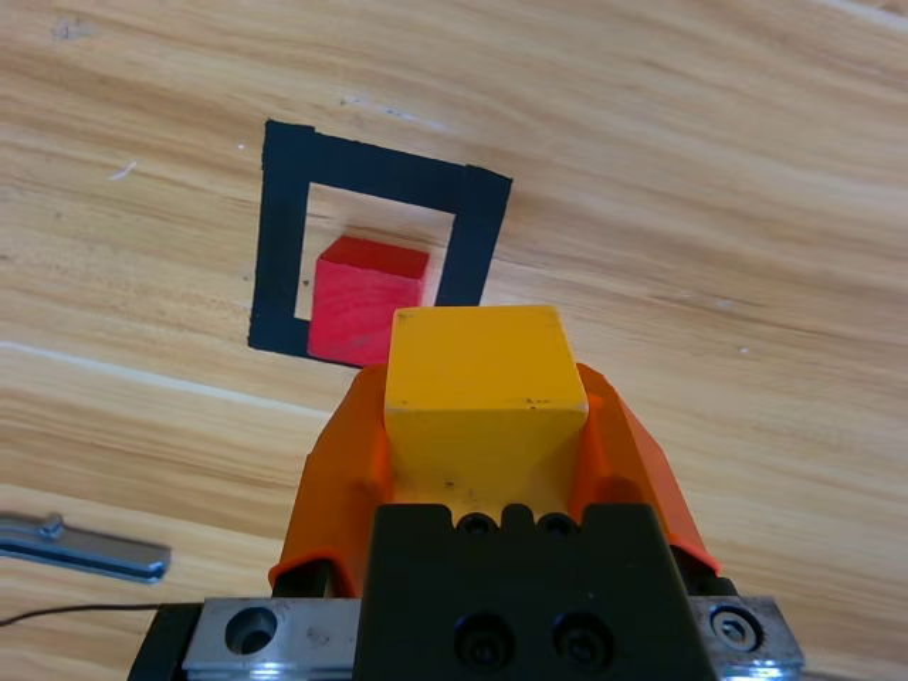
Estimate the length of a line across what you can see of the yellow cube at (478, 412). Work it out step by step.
Physical size ≈ 4.2 cm
Edges: (385, 412), (586, 412)
Size in the image = 586 − 385 = 201 px
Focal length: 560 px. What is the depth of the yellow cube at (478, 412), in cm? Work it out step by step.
Depth = focal length × physical size / size in the image = 560 × 4.2 / 201 = 11.7 cm
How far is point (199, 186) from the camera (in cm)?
23.5
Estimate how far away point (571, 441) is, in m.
0.12
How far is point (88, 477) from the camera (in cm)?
30.3
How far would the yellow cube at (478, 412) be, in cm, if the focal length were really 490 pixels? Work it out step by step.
Depth = focal length × physical size / size in the image = 490 × 4.2 / 201 = 10.2 cm
